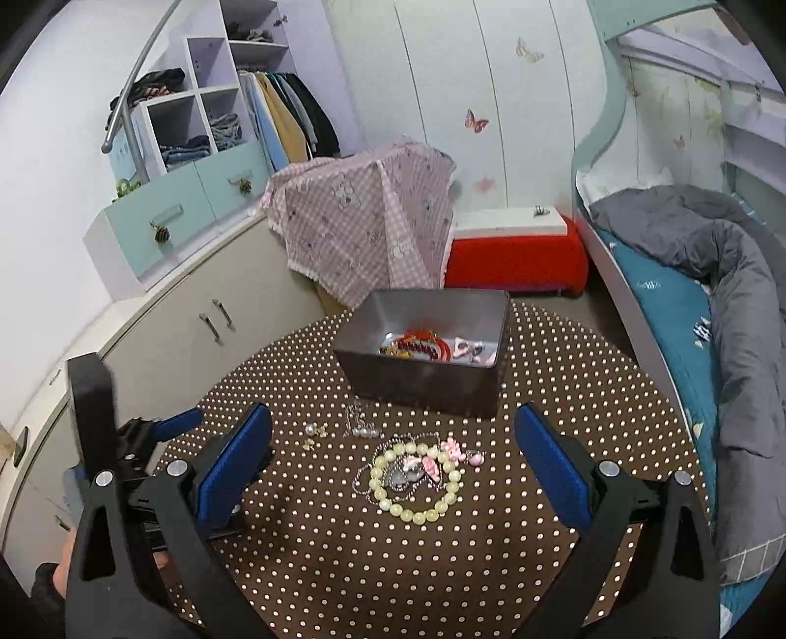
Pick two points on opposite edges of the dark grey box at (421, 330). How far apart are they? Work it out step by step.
Real size ~ 11.4 cm
Endpoints: (418, 407), (423, 289)
Size in pixels = sqrt((423 - 418)**2 + (407 - 289)**2) = 118 px
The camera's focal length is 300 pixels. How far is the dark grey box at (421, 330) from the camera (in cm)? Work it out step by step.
Depth = focal length * real size / size in pixels = 300 * 11.4 / 118 = 29.0 cm
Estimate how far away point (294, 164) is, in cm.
109.3
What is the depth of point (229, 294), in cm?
87.0
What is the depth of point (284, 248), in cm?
110.8
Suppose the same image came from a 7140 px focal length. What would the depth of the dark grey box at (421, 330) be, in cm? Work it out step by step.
Depth = focal length * real size / size in pixels = 7140 * 11.4 / 118 = 689.8 cm
